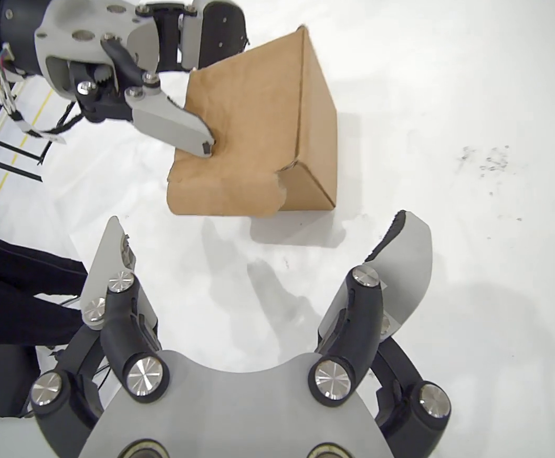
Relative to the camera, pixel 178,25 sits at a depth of 157 mm.
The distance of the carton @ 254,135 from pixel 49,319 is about 828 mm.
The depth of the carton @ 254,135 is 123 mm.
